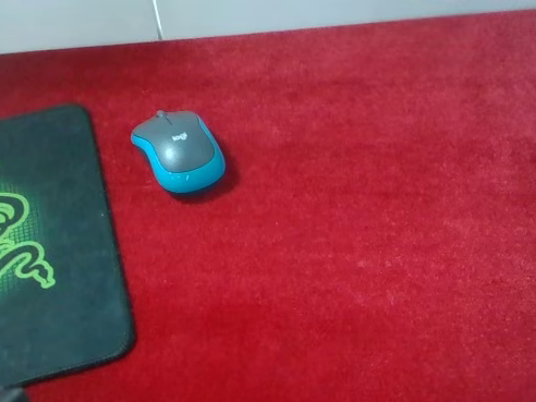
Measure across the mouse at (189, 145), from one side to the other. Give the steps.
Real size ≈ 4.9 cm
Opposite edges: (152, 170), (210, 132)
Apparent size = √((210 - 152)² + (170 - 132)²) = 69 px
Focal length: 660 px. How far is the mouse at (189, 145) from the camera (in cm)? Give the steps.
Distance = focal length × real size / apparent size = 660 × 4.9 / 69 = 46.9 cm
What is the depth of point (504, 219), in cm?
44.0
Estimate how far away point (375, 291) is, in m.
0.410
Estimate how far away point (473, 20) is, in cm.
58.4
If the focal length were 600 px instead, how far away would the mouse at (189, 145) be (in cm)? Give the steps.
Distance = focal length × real size / apparent size = 600 × 4.9 / 69 = 42.6 cm
